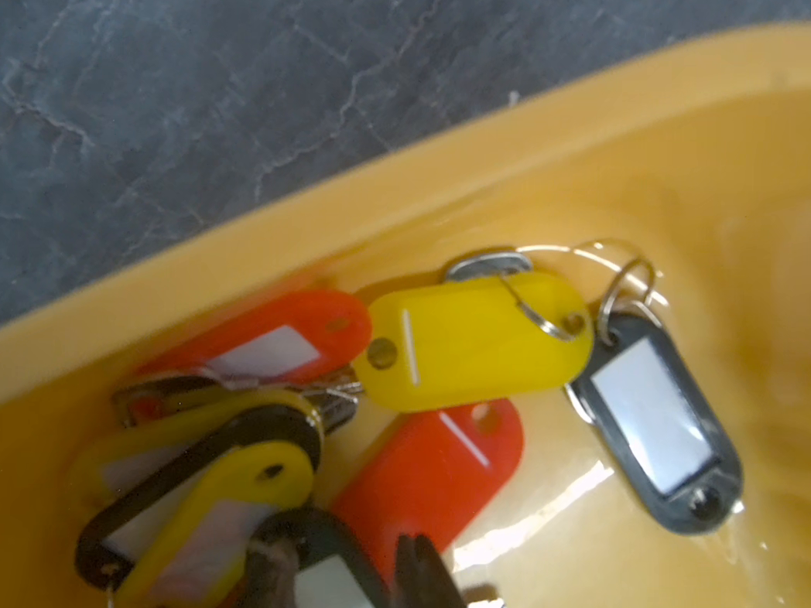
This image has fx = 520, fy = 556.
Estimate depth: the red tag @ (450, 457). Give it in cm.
10.2
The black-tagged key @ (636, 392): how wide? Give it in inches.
0.8
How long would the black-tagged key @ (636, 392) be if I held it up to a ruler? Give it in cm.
4.3
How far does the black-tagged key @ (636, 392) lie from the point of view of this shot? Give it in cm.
10.5
